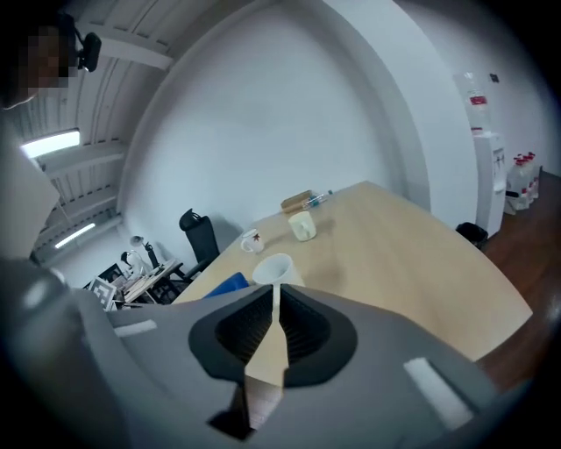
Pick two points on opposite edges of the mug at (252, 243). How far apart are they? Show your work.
Actual size ~ 10.1 cm
Edge pixels: (252, 229), (252, 252)
Size in pixels = 252 - 229 = 23 px
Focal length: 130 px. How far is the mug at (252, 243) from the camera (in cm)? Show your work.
Depth = focal length * actual size / size in pixels = 130 * 10.1 / 23 = 57.1 cm
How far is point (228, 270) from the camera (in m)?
0.544
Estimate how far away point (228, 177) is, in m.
1.084
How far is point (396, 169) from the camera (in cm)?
70.8
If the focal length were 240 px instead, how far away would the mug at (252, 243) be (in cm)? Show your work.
Depth = focal length * actual size / size in pixels = 240 * 10.1 / 23 = 105.4 cm
